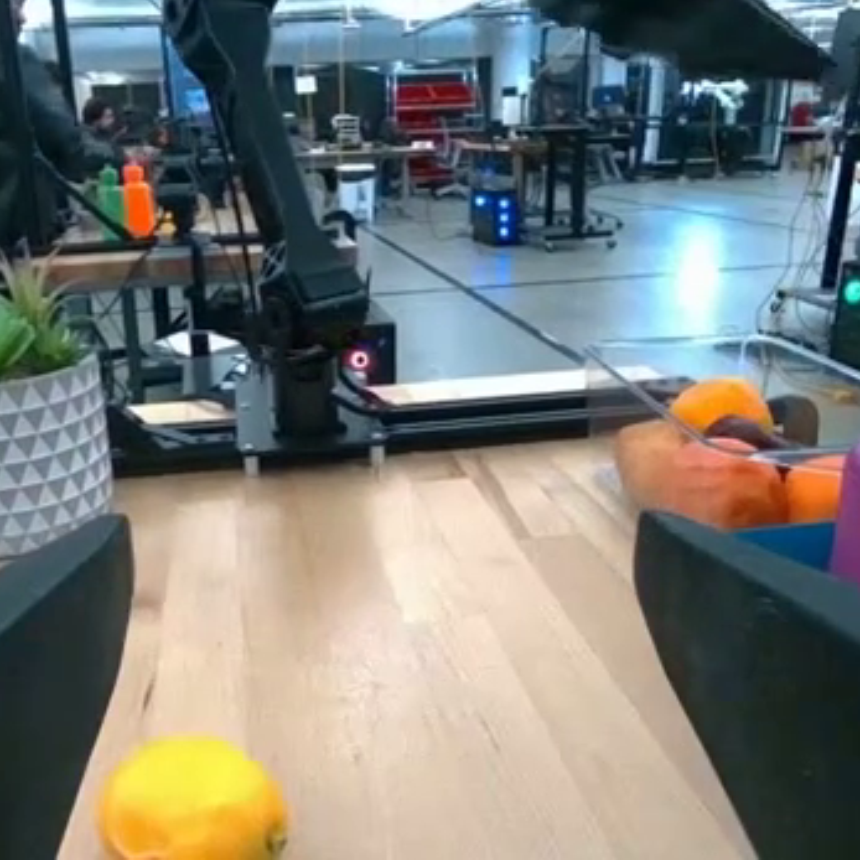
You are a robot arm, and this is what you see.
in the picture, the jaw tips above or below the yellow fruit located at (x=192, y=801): above
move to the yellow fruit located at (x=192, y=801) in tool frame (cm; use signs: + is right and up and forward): -5.7, -18.0, 12.6
